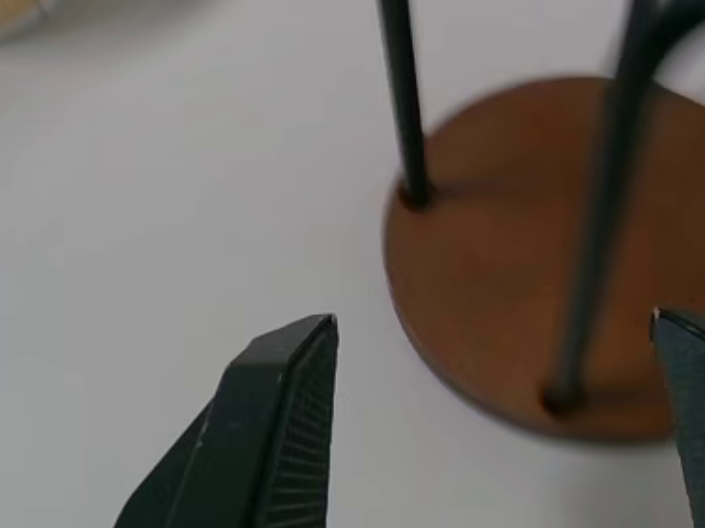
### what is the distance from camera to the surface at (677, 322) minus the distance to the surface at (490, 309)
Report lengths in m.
-0.082

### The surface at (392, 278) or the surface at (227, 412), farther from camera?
surface at (392, 278)

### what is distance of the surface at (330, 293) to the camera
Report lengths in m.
0.188

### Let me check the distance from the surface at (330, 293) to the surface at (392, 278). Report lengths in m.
0.016

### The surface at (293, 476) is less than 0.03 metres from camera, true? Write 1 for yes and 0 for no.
0

